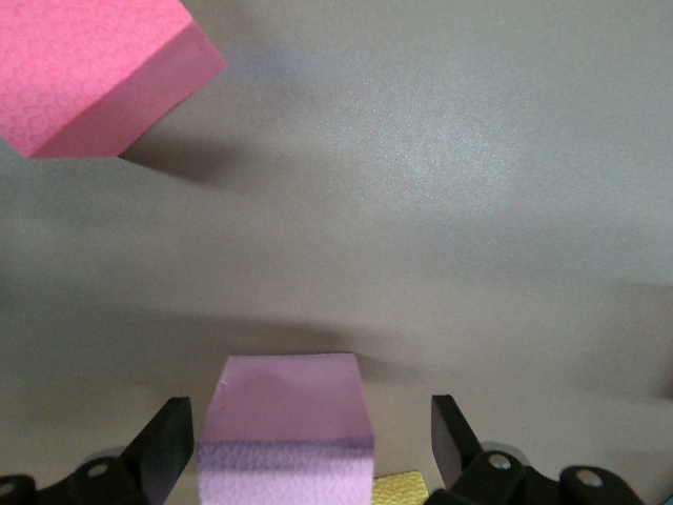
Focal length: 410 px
my fingertips and the loose pink block at x=289, y=422: how far apart? 2.2 cm.
